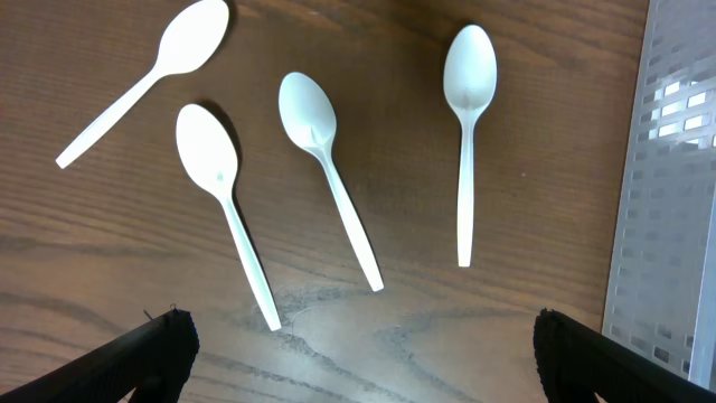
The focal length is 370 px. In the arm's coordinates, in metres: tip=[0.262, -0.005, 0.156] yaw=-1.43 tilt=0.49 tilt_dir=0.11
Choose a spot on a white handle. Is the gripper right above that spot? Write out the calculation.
White handle: pixel (247, 253)
Spot straight below the gripper: (355, 257)
Error right in the image ≈ -0.078 m
Error up in the image ≈ 0.003 m
Image right, in the arm's axes = (cos(yaw), sin(yaw)) = (cos(-1.43), sin(-1.43)) = (0.140, -0.990)
Image up, in the arm's axes = (-sin(yaw), cos(yaw)) = (0.990, 0.140)
Move = error right * image right + error up * image up = -0.078 * (0.140, -0.990) + 0.003 * (0.990, 0.140) = (-0.008, 0.078) m
New position = tip + move = (0.262, -0.005) + (-0.008, 0.078) = (0.254, 0.073) m
Distance to move = sqrt((-0.008)^2 + 0.078^2) = 0.078 m
Lined up (within 0.02 m)? 0.078 >= 0.02, so no
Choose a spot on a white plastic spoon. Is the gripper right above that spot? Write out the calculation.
White plastic spoon: pixel (471, 63)
Spot straight below the gripper: (355, 257)
Error right in the image ≈ 0.080 m
Error up in the image ≈ 0.138 m
Image right, in the arm's axes = (cos(yaw), sin(yaw)) = (cos(-1.43), sin(-1.43)) = (0.140, -0.990)
Image up, in the arm's axes = (-sin(yaw), cos(yaw)) = (0.990, 0.140)
Move = error right * image right + error up * image up = 0.080 * (0.140, -0.990) + 0.138 * (0.990, 0.140) = (0.148, -0.060) m
New position = tip + move = (0.262, -0.005) + (0.148, -0.060) = (0.410, -0.065) m
Distance to move = sqrt(0.148^2 + (-0.060)^2) = 0.160 m
Lined up (within 0.02 m)? 0.160 >= 0.02, so no
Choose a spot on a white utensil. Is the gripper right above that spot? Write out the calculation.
White utensil: pixel (304, 104)
Spot straight below the gripper: (355, 257)
Error right in the image ≈ -0.037 m
Error up in the image ≈ 0.109 m
Image right, in the arm's axes = (cos(yaw), sin(yaw)) = (cos(-1.43), sin(-1.43)) = (0.140, -0.990)
Image up, in the arm's axes = (-sin(yaw), cos(yaw)) = (0.990, 0.140)
Move = error right * image right + error up * image up = -0.037 * (0.140, -0.990) + 0.109 * (0.990, 0.140) = (0.103, 0.052) m
New position = tip + move = (0.262, -0.005) + (0.103, 0.052) = (0.365, 0.047) m
Distance to move = sqrt(0.103^2 + 0.052^2) = 0.115 m
Lined up (within 0.02 m)? 0.115 >= 0.02, so no
